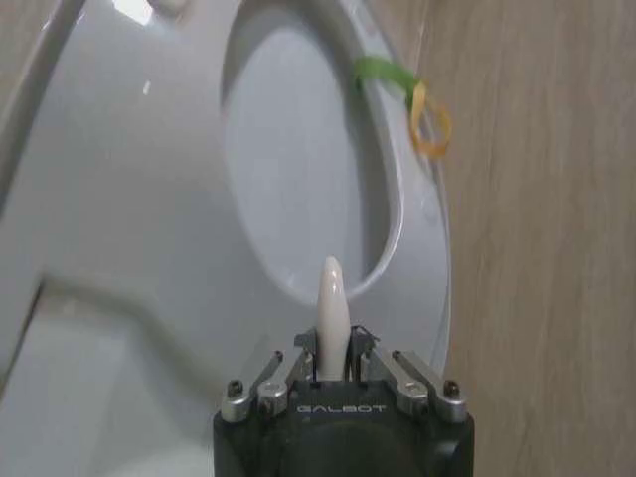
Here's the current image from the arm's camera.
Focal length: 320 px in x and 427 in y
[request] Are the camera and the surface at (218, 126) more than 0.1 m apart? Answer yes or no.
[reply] yes
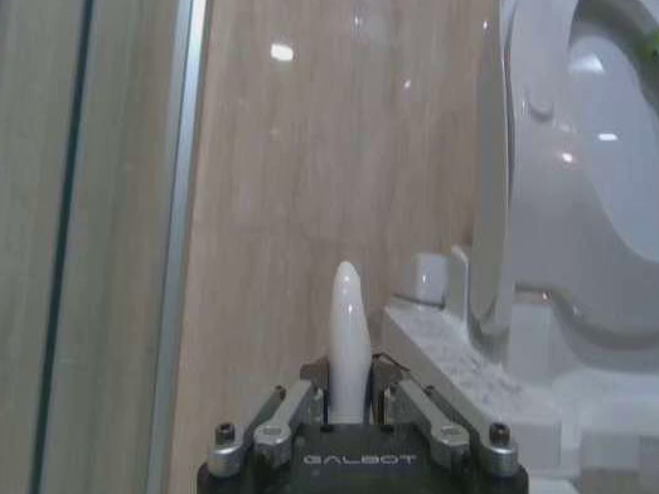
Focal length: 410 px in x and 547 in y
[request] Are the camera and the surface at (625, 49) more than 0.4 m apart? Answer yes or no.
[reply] yes
